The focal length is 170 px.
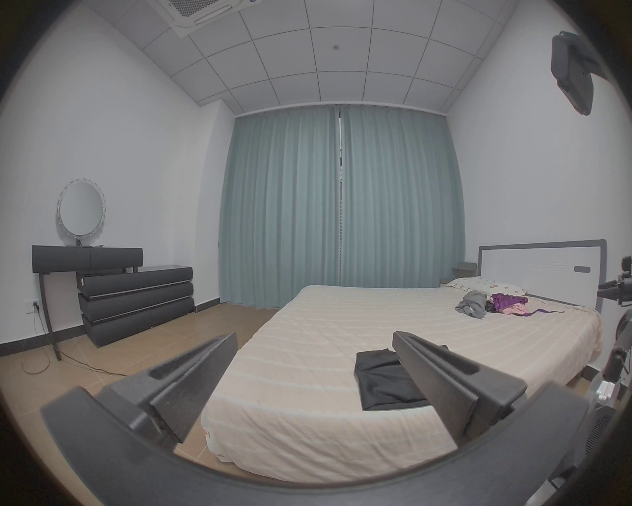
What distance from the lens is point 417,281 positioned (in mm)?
1891

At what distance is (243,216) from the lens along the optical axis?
214.8 cm

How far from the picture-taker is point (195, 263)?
1.77 metres

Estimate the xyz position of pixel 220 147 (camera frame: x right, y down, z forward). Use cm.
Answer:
(-133.5, -149.6, 198.1)

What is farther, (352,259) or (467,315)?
(352,259)

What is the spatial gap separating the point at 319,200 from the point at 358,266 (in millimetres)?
915

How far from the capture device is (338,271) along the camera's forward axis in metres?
2.00

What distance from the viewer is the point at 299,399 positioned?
31.3 cm

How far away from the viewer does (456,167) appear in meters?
1.80

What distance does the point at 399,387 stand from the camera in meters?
0.32

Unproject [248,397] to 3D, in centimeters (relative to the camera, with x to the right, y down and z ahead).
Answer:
(-15.3, 33.0, 30.2)

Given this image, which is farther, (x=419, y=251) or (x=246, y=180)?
(x=246, y=180)

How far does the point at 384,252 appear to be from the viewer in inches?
76.40

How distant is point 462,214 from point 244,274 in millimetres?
3021

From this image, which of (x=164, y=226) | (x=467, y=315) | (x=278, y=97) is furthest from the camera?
(x=278, y=97)

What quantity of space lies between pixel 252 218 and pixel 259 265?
0.62 metres

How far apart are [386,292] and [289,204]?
149.6 cm

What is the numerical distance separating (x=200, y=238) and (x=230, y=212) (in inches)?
21.50

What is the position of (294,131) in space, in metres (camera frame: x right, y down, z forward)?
(-0.293, -1.703, 2.069)

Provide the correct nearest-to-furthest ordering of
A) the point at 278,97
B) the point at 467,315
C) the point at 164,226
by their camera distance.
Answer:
the point at 467,315 < the point at 164,226 < the point at 278,97

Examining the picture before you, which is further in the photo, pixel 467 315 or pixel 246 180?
pixel 246 180

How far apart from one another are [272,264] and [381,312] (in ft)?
4.96

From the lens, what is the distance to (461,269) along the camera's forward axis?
172.8cm
